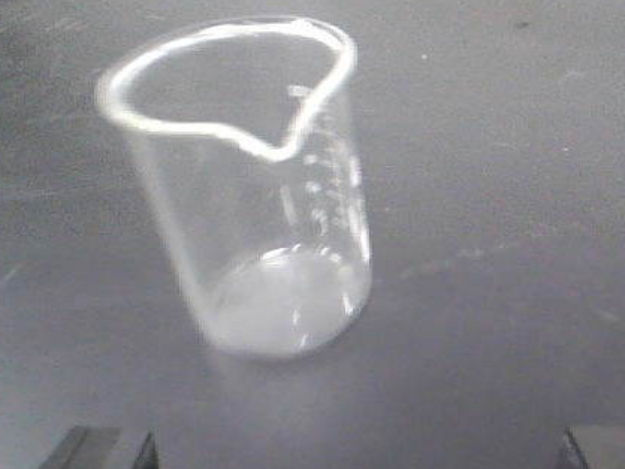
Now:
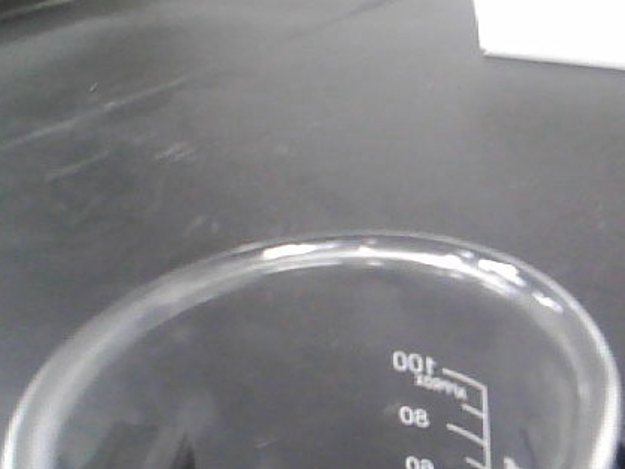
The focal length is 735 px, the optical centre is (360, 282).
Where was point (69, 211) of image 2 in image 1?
out of view
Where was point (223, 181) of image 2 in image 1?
[112, 38]
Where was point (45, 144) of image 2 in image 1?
out of view
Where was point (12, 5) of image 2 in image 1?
out of view
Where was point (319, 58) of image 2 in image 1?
out of view
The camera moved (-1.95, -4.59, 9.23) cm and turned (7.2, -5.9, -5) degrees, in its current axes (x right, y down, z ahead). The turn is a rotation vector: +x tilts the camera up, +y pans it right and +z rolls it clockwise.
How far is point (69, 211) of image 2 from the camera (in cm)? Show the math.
In image 1: out of view, so can't triangulate
Depth by eye ~ 35.3 cm
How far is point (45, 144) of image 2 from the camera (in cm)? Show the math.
In image 1: out of view, so can't triangulate
Depth by eye ~ 44.4 cm
